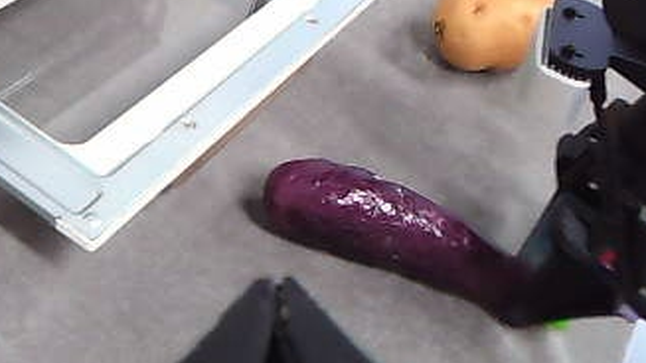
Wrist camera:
Before I go further, how long is the eggplant located at (340, 210), in centimeters? Leave out the unit. 13.8
Determine whether the eggplant located at (340, 210) is wider than 8.4 cm. (Y/N) N.
